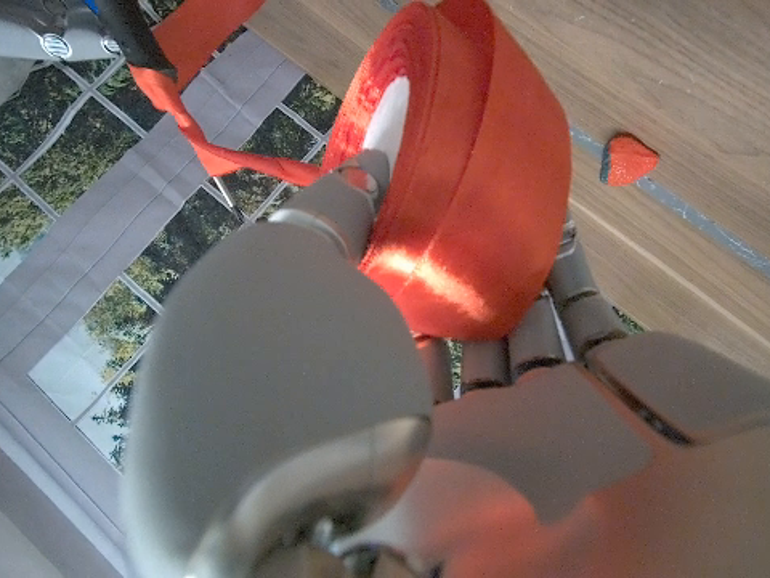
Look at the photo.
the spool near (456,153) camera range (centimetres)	9.5
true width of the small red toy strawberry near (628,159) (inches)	1.7
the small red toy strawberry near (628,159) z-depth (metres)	0.343
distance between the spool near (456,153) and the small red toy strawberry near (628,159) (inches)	12.7
